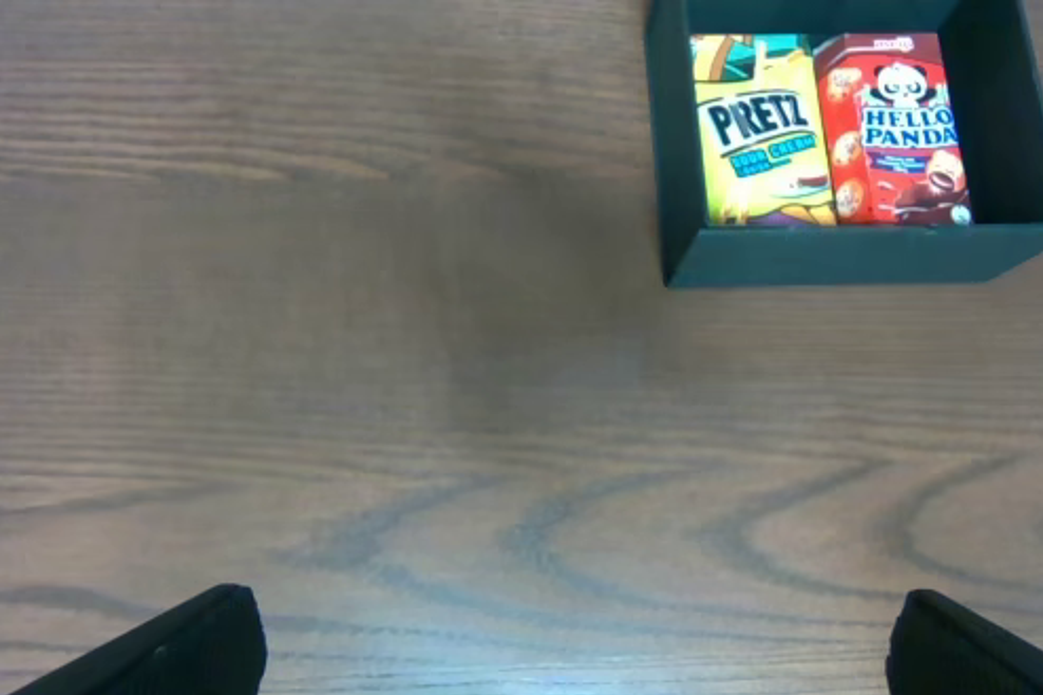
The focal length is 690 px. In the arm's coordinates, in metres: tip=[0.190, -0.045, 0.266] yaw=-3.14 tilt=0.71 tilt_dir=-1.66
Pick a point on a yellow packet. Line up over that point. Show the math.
Yellow packet: at (765, 159)
Going straight down, the gripper lands at: (524, 572)
Gap right in the image ≈ 0.129 m
Gap up in the image ≈ 0.229 m
Image right, in the arm's axes = (cos(yaw), sin(yaw)) = (cos(-3.14), sin(-3.14)) = (-1.000, -0.002)
Image up, in the arm's axes = (-sin(yaw), cos(yaw)) = (0.002, -1.000)
Move = gap right × image right + gap up × image up = 0.129 × (-1.000, -0.002) + 0.229 × (0.002, -1.000) = (-0.129, -0.229) m
Target = tip + move = (0.190, -0.045) + (-0.129, -0.229) = (0.061, -0.274) m
Distance to move = √((-0.129)² + (-0.229)²) = 0.263 m
Lined up already (within 0.02 m)? 0.263 ≥ 0.02, so no
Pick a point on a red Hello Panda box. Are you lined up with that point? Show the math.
Red Hello Panda box: at (900, 182)
Going straight down, the gripper lands at: (524, 572)
Gap right in the image ≈ 0.202 m
Gap up in the image ≈ 0.213 m
Image right, in the arm's axes = (cos(yaw), sin(yaw)) = (cos(-3.14), sin(-3.14)) = (-1.000, -0.002)
Image up, in the arm's axes = (-sin(yaw), cos(yaw)) = (0.002, -1.000)
Move = gap right × image right + gap up × image up = 0.202 × (-1.000, -0.002) + 0.213 × (0.002, -1.000) = (-0.202, -0.213) m
Target = tip + move = (0.190, -0.045) + (-0.202, -0.213) = (-0.012, -0.258) m
Distance to move = √((-0.202)² + (-0.213)²) = 0.294 m
Lined up (within 0.02 m)? 0.294 ≥ 0.02, so no
